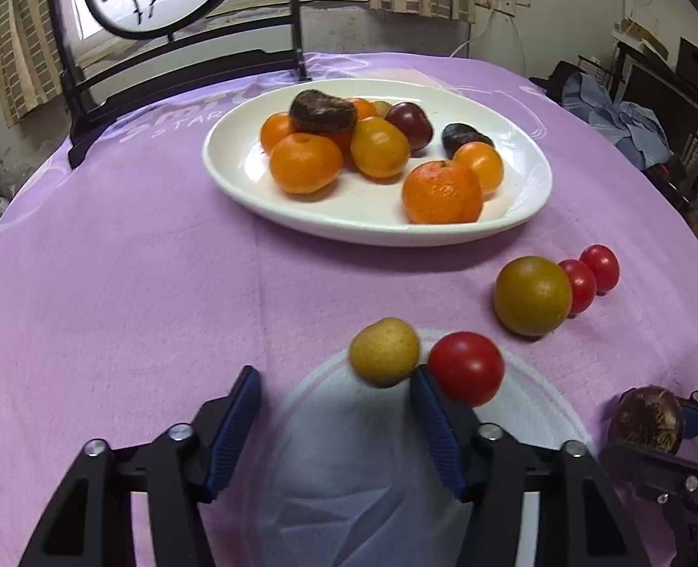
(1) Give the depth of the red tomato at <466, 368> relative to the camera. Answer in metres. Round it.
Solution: 0.10 metres
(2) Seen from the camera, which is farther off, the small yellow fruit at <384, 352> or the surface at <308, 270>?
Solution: the surface at <308, 270>
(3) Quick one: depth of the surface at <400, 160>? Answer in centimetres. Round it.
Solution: 18 centimetres
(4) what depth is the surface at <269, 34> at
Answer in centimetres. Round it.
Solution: 72 centimetres
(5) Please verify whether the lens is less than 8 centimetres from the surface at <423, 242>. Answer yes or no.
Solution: no
